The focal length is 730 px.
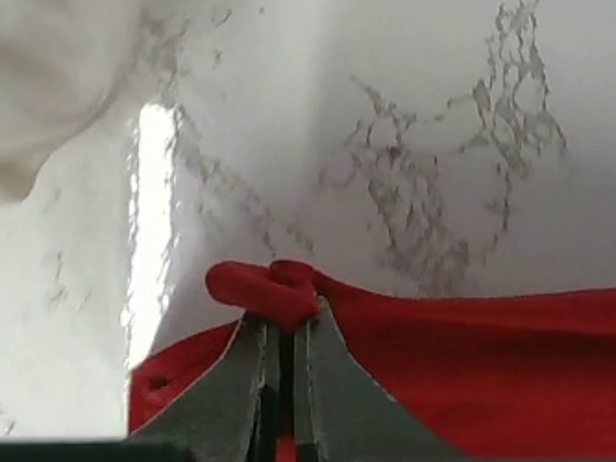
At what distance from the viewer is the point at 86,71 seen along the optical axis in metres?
0.129

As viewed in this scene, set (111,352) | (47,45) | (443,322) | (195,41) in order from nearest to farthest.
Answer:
(47,45) < (443,322) < (195,41) < (111,352)

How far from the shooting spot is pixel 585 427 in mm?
191

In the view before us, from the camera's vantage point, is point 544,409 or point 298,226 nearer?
point 544,409

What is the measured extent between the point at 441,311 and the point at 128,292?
106 mm

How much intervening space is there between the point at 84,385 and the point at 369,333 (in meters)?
0.116

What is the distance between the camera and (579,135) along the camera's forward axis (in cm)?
22.0

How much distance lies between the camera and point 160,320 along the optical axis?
0.235 meters

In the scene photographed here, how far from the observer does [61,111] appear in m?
0.131

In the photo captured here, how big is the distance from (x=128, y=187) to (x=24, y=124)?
9.2cm

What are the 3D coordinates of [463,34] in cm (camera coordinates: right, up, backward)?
(4.5, 5.8, -21.2)

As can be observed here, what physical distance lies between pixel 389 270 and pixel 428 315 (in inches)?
2.28

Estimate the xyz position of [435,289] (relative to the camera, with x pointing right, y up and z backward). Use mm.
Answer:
(41, -19, -232)

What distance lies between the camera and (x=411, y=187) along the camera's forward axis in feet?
0.733

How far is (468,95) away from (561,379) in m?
0.086

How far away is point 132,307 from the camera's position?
234mm

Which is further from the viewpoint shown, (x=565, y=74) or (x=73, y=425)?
(x=73, y=425)

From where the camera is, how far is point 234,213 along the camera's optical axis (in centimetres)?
22.5

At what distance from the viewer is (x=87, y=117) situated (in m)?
0.133

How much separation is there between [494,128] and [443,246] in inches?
1.56

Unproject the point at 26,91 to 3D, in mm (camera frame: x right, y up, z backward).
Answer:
(-49, 25, -126)

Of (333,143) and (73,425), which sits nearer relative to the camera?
(333,143)

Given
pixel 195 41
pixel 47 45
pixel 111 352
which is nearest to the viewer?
pixel 47 45
